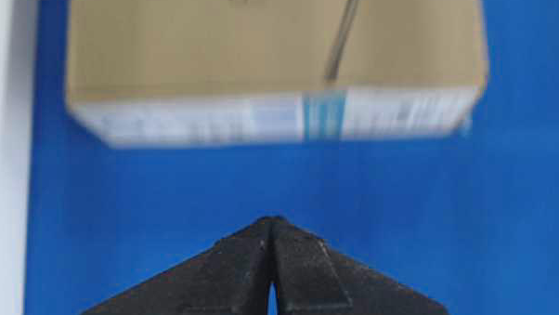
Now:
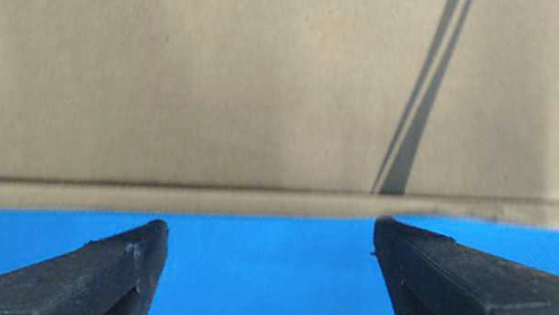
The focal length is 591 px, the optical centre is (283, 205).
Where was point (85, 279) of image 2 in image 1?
on the gripper
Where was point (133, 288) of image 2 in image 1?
on the gripper
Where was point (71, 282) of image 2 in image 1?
on the gripper
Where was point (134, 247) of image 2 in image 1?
on the gripper
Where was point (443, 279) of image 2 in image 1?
on the gripper
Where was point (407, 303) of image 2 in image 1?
on the gripper
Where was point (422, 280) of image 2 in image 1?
on the gripper
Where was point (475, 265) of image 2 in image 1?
on the gripper
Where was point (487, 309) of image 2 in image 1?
on the gripper
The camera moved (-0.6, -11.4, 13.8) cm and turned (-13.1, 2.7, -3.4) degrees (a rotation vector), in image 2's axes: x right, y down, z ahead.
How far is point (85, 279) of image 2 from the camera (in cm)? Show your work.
Same point in image 1: it moves with the camera, so can't triangulate
Depth ~ 11.3 cm
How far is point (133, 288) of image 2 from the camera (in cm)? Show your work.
Same point in image 1: it moves with the camera, so can't triangulate
Depth ~ 13.8 cm
